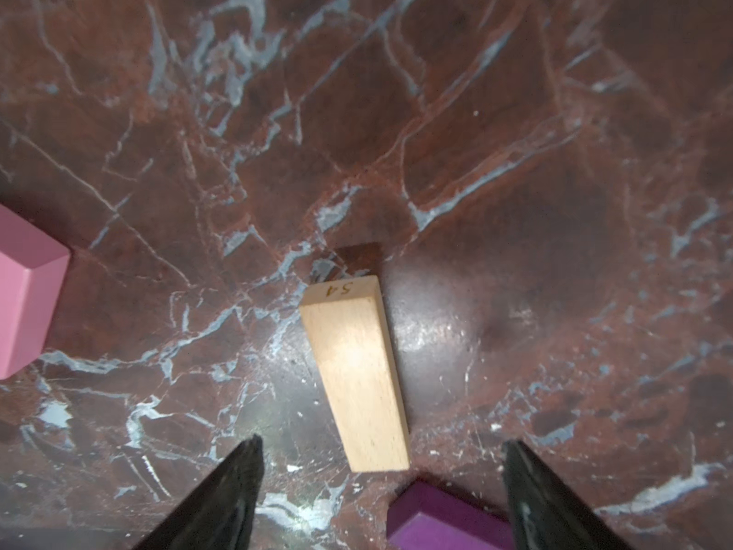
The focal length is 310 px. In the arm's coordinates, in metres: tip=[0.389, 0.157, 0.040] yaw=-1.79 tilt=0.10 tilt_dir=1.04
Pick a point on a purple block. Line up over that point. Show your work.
Purple block: at (445, 519)
Going straight down, the gripper lands at: (387, 404)
Offset right in the image ≈ 0.026 m
Offset up in the image ≈ -0.066 m
Image right, in the arm's axes = (cos(yaw), sin(yaw)) = (cos(-1.79), sin(-1.79)) = (-0.217, -0.976)
Image up, in the arm's axes = (-sin(yaw), cos(yaw)) = (0.976, -0.217)
Move = offset right × image right + offset up × image up = 0.026 × (-0.217, -0.976) + (-0.066) × (0.976, -0.217) = (-0.070, -0.011) m
Goal = tip + move = (0.389, 0.157) + (-0.070, -0.011) = (0.319, 0.146) m
Distance to move = √((-0.070)² + (-0.011)²) = 0.071 m
Lined up before moving (within 0.02 m)? 0.071 ≥ 0.02, so no
